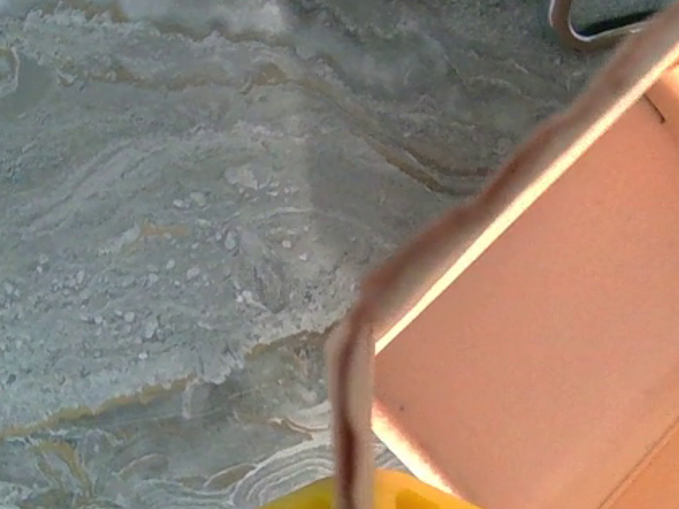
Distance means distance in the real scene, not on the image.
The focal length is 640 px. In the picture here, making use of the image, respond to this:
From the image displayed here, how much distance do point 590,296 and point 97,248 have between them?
163 millimetres

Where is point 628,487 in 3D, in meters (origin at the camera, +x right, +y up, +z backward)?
(0.100, -0.080, -0.214)

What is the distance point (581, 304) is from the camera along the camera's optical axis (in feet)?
0.697

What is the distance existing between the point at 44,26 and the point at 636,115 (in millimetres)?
195

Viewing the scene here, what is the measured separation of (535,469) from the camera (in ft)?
0.691

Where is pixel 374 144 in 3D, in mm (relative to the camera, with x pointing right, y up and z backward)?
(12, 37, -213)

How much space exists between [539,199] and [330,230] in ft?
0.230

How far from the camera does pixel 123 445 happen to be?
20.5 centimetres

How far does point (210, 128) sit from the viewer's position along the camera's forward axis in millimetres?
206

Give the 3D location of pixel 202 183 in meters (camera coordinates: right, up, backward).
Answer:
(-0.044, 0.023, -0.206)

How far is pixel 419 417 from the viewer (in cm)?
20.4

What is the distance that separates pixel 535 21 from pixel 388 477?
0.182m

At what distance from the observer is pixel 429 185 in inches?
8.47

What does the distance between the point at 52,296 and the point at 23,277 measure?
1.1 centimetres

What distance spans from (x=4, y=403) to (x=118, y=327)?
43 millimetres

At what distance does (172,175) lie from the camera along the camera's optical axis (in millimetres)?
205

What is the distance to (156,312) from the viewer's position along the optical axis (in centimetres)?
20.5

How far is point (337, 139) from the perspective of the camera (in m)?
0.211
